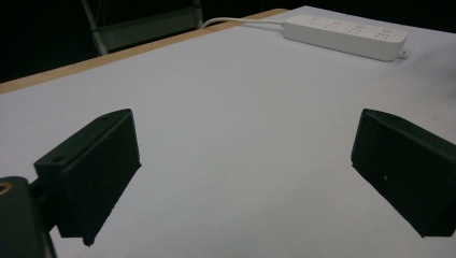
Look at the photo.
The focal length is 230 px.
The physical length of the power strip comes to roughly 20.1 centimeters.
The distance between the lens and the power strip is 36.9 centimeters.
